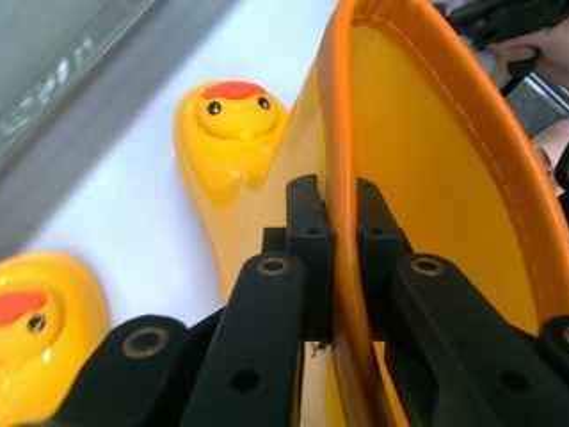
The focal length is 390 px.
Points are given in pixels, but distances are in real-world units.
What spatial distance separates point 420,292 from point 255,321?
30mm

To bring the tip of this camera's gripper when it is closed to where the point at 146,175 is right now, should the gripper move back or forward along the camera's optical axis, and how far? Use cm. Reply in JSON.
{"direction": "forward", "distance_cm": 18.5}

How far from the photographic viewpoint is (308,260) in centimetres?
8.5

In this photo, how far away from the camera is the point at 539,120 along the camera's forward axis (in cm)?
125.5

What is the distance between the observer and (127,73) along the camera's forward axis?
29.7 cm

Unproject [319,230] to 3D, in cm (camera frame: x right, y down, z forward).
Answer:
(0.8, 0.4, 8.6)

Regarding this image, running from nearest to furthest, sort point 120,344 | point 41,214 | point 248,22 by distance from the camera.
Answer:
point 120,344 → point 41,214 → point 248,22

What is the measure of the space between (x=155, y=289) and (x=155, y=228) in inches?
1.74

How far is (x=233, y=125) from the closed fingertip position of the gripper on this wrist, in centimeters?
14.9

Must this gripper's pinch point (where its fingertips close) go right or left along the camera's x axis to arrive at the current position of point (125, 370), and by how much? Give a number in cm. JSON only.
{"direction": "left", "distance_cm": 3.3}

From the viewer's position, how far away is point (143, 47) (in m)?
0.302

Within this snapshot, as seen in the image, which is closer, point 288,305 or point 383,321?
point 288,305

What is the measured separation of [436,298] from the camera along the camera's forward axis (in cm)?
6.7

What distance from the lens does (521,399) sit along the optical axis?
4.6 cm

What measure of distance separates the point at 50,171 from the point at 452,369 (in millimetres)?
297

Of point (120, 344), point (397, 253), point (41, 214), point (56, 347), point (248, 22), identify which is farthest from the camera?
point (248, 22)

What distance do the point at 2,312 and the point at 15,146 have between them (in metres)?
0.116

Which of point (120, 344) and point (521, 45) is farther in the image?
point (521, 45)

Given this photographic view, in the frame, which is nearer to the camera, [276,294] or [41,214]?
[276,294]

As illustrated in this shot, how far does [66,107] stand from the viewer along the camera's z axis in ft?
0.933

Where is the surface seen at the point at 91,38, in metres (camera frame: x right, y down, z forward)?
(-0.141, -0.128, 0.289)

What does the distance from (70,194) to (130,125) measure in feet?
0.215

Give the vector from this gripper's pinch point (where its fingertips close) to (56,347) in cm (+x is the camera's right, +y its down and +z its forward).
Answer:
(-14.2, 8.2, 12.1)

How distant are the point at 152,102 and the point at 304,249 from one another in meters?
0.256

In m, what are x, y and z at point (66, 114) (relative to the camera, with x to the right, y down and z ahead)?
(-0.156, -0.071, 0.285)

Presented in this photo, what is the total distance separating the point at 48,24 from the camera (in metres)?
0.286

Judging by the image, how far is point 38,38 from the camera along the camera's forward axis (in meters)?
0.284
